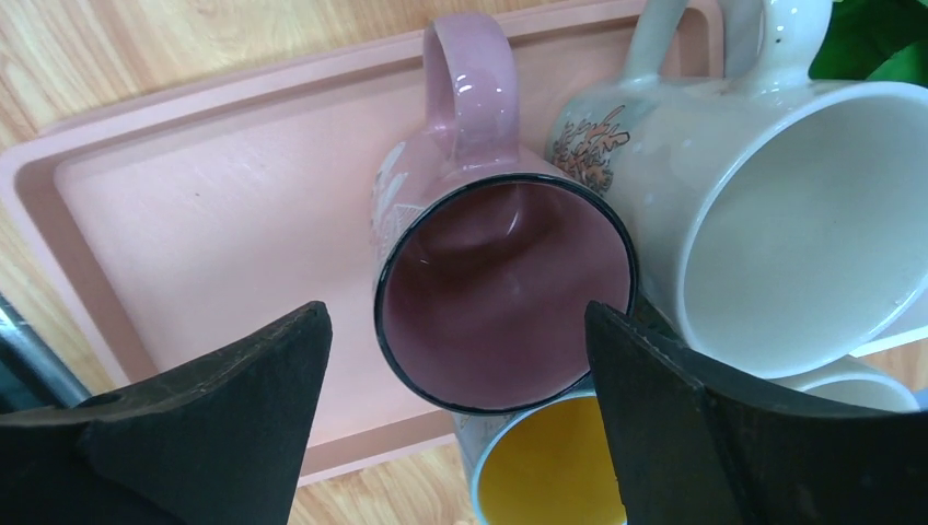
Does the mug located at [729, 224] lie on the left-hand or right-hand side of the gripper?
Right.
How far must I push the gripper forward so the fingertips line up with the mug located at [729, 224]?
0.068 meters.
